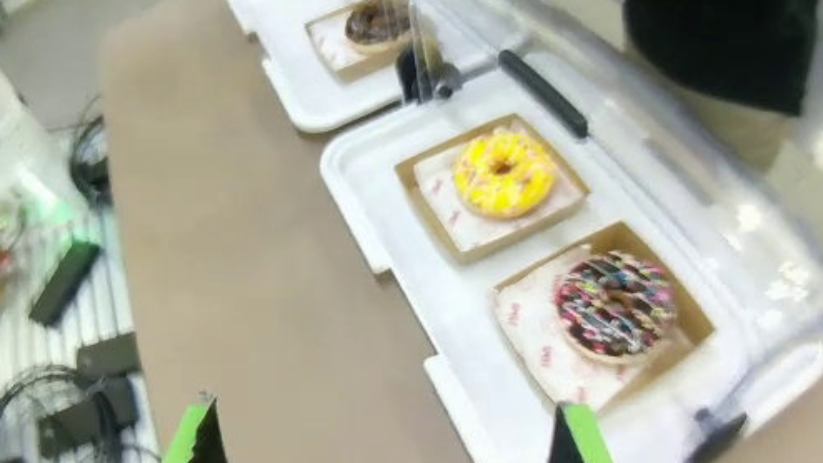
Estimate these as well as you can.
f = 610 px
Suppose the sprinkled donut near (615,305) gets nudged to the left in the picture; would it end up more centred? Yes
Suppose a haze effect is added that grows stronger toward the top of the picture; which of the yellow donut near (505,172) or the sprinkled donut near (615,305) looks hazier? The yellow donut
Trimming the picture strip by strip from its bottom, does the yellow donut near (505,172) survive longer than the sprinkled donut near (615,305)? Yes
If the hand sits mid-frame, which side of it, right or left, has more room to spare because of the sprinkled donut near (615,305)? Left
